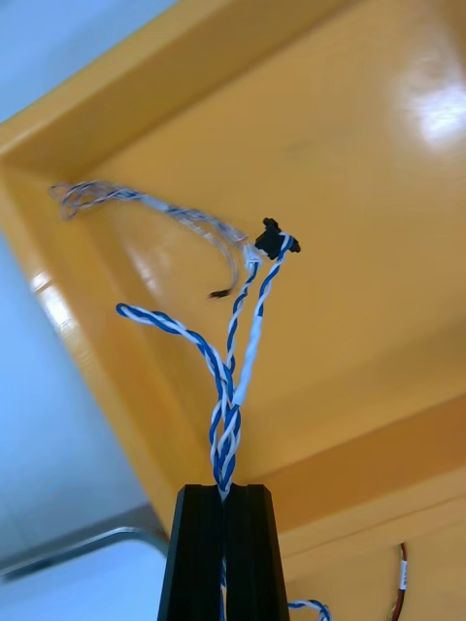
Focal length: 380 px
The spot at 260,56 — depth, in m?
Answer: ~0.25 m
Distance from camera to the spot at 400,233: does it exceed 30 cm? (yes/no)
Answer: No
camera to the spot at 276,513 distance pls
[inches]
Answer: ~10 in
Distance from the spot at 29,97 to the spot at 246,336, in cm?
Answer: ~24 cm
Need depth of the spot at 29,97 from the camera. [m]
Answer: ~0.28 m
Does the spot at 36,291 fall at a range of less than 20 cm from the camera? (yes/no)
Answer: No
